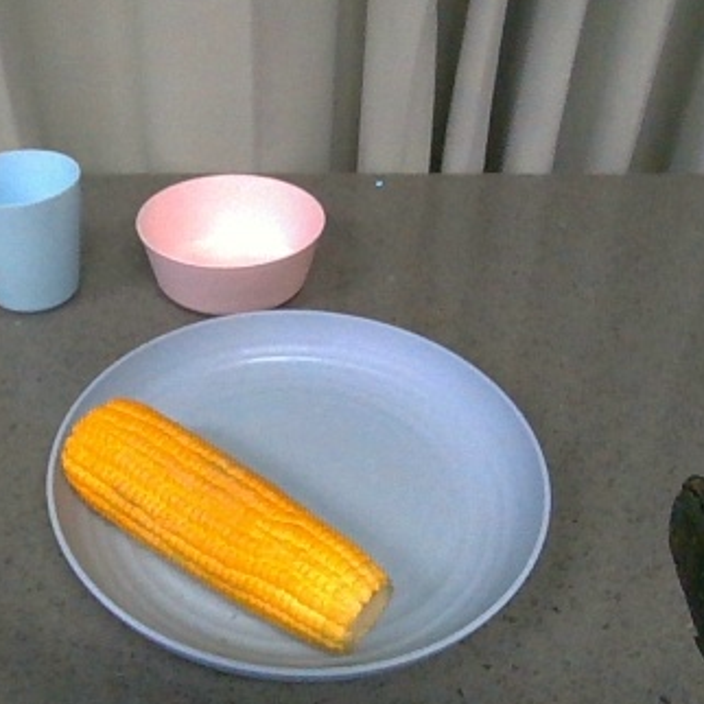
Operator: For someone facing the lens head-on, which arm, right or left, would have to reach across their body to touch the cup?
Robot: Left
Operator: True or false: from the camera, it is false that the cup is left of the corn?
Robot: False
Operator: If the robot turned its wrist camera as little as possible so that the corn just slipped out of view, would it turn left or right?
Robot: Right
